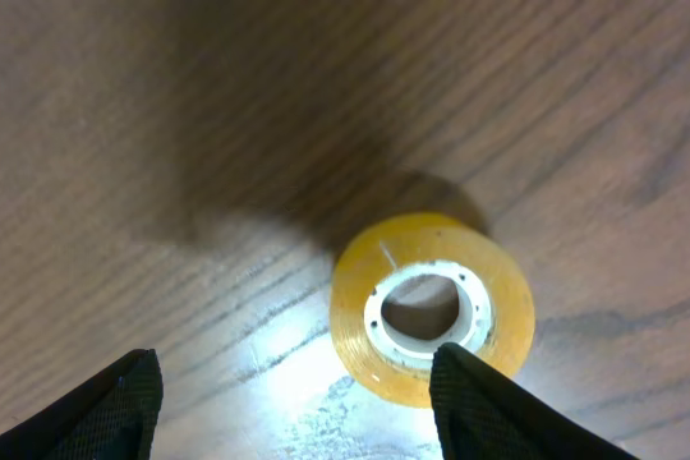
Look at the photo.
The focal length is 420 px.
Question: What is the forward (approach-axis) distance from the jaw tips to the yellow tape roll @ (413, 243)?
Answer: I'd say 30 mm.

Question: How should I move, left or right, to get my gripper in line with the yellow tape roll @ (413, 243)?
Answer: The answer is right.

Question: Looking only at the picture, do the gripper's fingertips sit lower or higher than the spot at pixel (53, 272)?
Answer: In the picture, the gripper's fingertips appear lower than the spot at pixel (53, 272).

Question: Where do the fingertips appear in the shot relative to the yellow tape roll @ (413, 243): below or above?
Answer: In the shot, the fingertips are below the yellow tape roll @ (413, 243).

